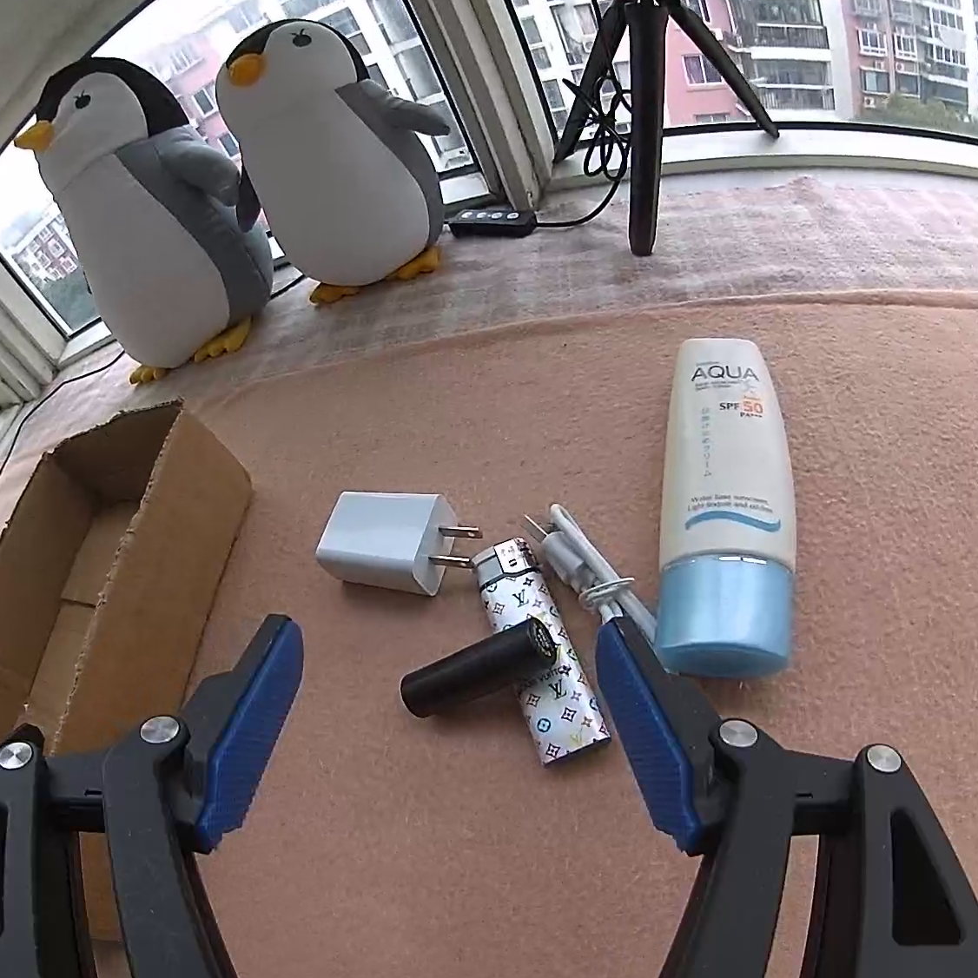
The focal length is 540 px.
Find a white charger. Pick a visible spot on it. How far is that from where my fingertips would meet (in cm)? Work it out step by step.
Where the fingertips would meet: at (451, 631), depth ≈ 12.9 cm
White charger: at (389, 542), depth ≈ 19.8 cm
Forward = object depth - fingertip depth = 19.8 - 12.9 = 6.9 cm
Right of the fingertips ≈ -2.3 cm
Down from the fingertips ≈ -1.5 cm
Distance = √(forward² + right² + down²) = √(6.9² + (-2.3)² + (-1.5)²) = 7.4 cm
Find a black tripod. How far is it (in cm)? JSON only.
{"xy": [645, 82], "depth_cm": 22.3}
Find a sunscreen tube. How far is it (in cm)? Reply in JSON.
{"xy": [728, 498], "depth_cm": 15.1}
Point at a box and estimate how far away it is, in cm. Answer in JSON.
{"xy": [98, 542], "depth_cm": 30.5}
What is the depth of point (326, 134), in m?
0.28
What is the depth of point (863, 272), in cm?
21.9
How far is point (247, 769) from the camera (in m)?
0.07
